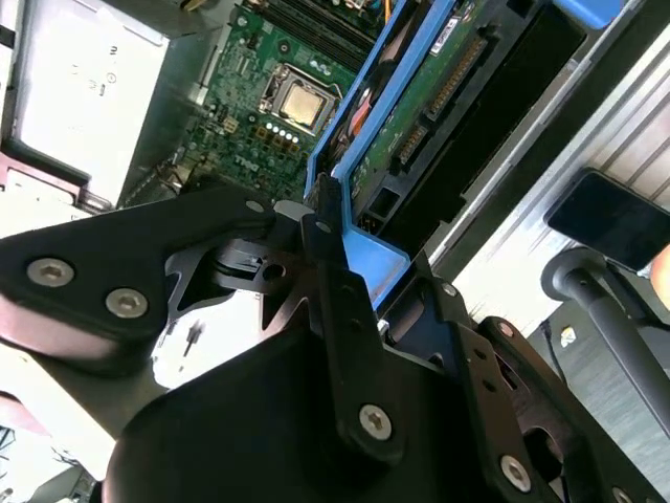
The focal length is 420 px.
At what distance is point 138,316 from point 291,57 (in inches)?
14.88

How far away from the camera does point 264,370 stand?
0.071m

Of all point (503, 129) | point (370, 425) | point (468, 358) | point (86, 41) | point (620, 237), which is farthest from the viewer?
point (620, 237)

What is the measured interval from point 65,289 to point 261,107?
1.235 feet

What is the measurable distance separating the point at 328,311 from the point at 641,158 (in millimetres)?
526

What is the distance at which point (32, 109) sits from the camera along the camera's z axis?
276 millimetres

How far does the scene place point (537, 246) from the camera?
1.699 feet

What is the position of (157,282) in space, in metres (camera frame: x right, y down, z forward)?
(-0.031, 0.006, 0.074)

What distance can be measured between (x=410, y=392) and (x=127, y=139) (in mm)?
282

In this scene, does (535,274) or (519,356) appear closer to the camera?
(519,356)

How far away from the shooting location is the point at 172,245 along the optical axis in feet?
0.273

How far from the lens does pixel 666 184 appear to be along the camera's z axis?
1.565 ft

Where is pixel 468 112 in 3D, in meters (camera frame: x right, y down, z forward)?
(0.038, -0.038, 0.116)

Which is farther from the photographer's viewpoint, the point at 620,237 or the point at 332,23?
the point at 620,237

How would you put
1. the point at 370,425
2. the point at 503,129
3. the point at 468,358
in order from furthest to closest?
the point at 503,129, the point at 468,358, the point at 370,425

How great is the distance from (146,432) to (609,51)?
1.013 feet

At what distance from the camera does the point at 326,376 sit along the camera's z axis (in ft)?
0.227

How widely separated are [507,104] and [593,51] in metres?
0.198

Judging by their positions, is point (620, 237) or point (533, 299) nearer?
point (620, 237)

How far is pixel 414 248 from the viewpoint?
0.137 metres

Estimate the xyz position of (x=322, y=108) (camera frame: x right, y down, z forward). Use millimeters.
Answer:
(-11, -140, 411)

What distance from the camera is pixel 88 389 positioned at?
0.064 meters

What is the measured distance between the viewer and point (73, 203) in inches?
11.84
